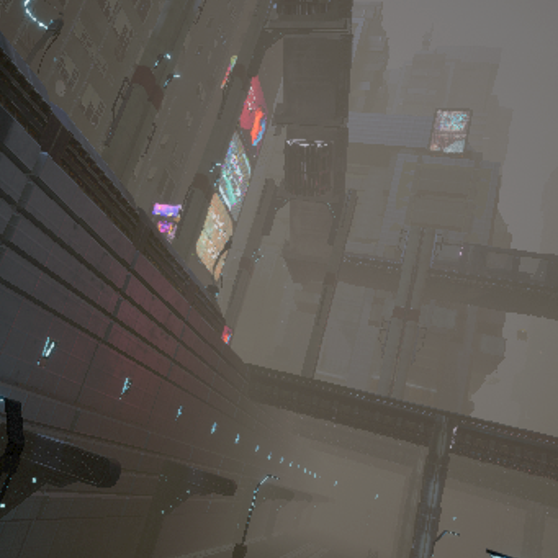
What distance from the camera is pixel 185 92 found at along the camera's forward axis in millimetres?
41492

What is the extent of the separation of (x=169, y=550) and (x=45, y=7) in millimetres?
29852

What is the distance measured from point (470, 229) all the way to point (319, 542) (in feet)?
133

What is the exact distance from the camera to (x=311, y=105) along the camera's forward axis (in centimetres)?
4183

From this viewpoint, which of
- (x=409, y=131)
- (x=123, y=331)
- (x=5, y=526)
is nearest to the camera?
(x=5, y=526)

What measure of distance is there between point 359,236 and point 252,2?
3033 centimetres

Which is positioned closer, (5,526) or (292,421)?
(5,526)

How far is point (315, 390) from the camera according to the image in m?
34.6

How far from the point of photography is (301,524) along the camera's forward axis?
7601cm

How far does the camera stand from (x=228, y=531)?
38181mm

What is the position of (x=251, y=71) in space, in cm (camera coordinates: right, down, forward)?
(-210, -1469, 3761)

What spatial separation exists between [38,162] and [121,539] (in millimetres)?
16694

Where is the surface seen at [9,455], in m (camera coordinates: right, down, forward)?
(-4.13, 2.71, 7.55)

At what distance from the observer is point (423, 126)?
73594 mm

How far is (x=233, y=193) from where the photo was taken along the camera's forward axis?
54736 millimetres

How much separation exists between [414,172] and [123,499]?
56.9 meters

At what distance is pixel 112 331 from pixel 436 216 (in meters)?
53.6

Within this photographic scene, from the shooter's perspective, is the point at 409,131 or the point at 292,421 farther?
the point at 409,131

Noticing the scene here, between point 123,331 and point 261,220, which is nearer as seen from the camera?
point 123,331

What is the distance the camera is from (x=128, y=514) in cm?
2162

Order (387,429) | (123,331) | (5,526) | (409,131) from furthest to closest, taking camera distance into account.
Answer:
(409,131) > (387,429) > (123,331) > (5,526)

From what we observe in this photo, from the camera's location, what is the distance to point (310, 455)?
7012cm

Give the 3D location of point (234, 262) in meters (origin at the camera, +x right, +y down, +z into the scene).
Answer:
(-6.81, -2.34, 77.95)
